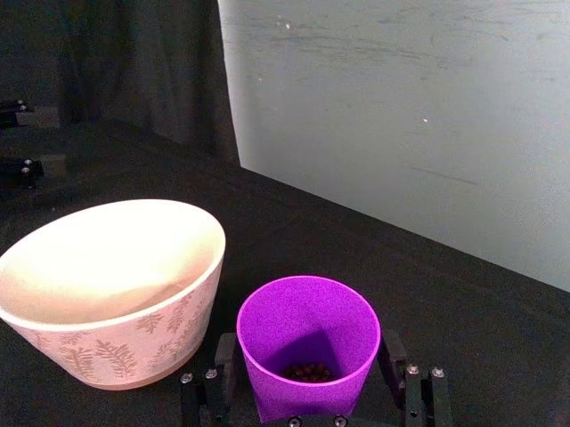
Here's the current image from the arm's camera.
Taking depth into account, the cup at pixel 307,332 and the bowl at pixel 117,342 are 10 cm apart.
From the lens, the bowl at pixel 117,342 is about 17 cm away.
In this image, the depth of the cup at pixel 307,332 is roughly 20 cm.
